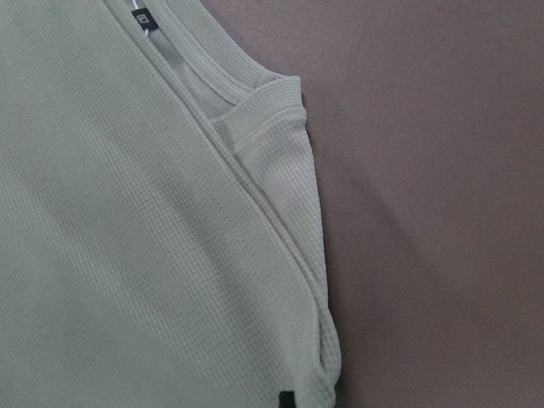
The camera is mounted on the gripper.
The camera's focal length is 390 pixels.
**Question:** closer to camera: point 447,382 or point 52,110? Use a full sentence.
**Answer:** Between point 52,110 and point 447,382, the nearer to the camera turns out to be point 447,382.

**Question:** Which object, point 29,53 or point 454,280, has more distance to the camera? Use a full sentence.
**Answer:** Measured from the camera, the farther of point 29,53 and point 454,280 is point 29,53.

**Question:** What's the straight distance from point 29,53 over to point 52,110? Tell me briefly.
**Answer:** Point 29,53 and point 52,110 sit about 1.5 in from each other.

**Question:** Compute the depth of point 376,150 in camera coordinates. Use a full sentence.
**Answer:** From the viewpoint of this photo, point 376,150 is 7.7 in away.

**Question:** Find the depth of point 262,189. Tell me briefly.
**Answer:** The camera's distance to point 262,189 comes out to 7.8 in.

**Question:** Tell me the distance between the camera and point 183,15. Tell me briefly.
**Answer:** The picture puts point 183,15 at a depth of 8.6 in.

**Question:** Could you work out the distance between point 262,189 and point 376,150? Tell me briefly.
**Answer:** The straight-line distance between point 262,189 and point 376,150 is 2.4 in.

**Question:** How far is point 183,15 to point 447,382? Use a full sentence.
**Answer:** Measured point to point, point 183,15 and point 447,382 are 9.0 in apart.

